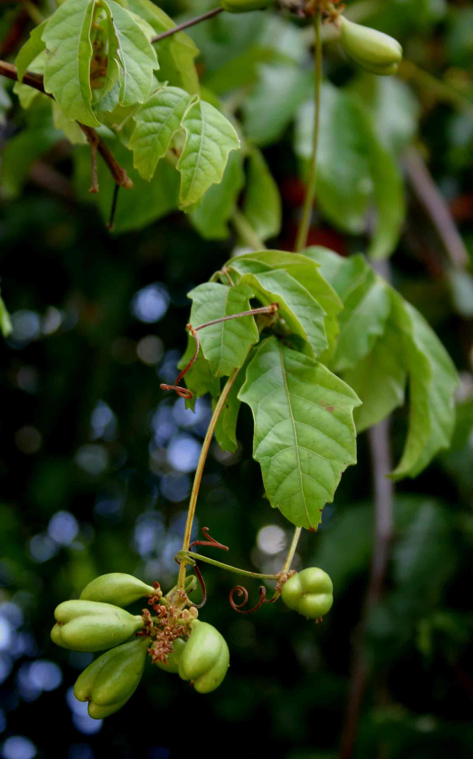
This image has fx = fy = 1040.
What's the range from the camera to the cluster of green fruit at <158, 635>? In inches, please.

11.4 in, roughly.

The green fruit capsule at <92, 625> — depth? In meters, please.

About 0.282 m from the camera.

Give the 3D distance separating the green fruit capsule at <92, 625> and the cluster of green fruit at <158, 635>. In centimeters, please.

The distance is about 1.9 cm.

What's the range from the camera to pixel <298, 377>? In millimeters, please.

Maybe 324 mm.

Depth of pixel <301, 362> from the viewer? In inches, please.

It's about 12.9 in away.

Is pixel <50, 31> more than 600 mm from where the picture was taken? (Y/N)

N

